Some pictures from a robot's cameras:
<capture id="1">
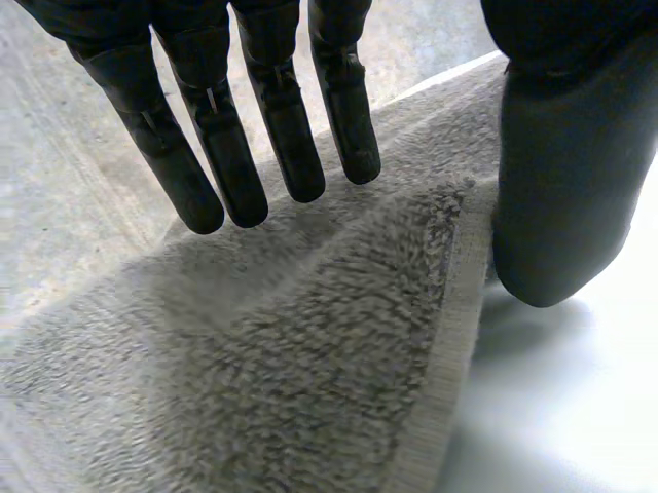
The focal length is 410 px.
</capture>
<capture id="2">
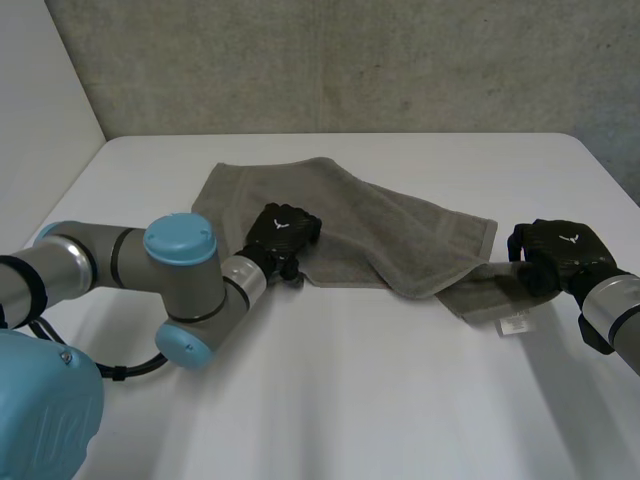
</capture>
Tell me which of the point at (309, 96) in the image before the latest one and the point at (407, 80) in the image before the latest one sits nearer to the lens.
The point at (309, 96) in the image before the latest one.
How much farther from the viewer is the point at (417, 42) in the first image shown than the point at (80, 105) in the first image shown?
363 millimetres.
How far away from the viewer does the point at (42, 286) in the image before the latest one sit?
461 millimetres.
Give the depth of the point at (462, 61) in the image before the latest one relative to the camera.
939 millimetres.
